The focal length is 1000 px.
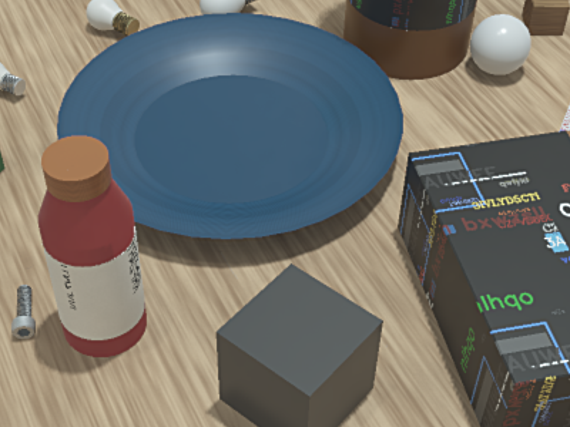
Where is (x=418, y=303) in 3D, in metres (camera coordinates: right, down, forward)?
(0.073, 0.049, 0.547)

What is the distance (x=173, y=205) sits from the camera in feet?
1.909

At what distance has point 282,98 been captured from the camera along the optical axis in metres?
0.661

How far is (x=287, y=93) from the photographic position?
0.665m

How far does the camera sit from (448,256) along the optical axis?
504 mm

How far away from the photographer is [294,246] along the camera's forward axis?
57.4cm

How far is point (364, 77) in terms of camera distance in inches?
25.78

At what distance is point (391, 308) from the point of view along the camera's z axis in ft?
1.785

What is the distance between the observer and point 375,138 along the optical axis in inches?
24.26

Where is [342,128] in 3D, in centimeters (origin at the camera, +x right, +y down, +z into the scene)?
(3.6, -5.3, 63.5)

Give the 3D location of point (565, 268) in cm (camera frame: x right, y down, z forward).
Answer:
(13.5, 2.7, 48.7)

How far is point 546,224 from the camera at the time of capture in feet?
1.666
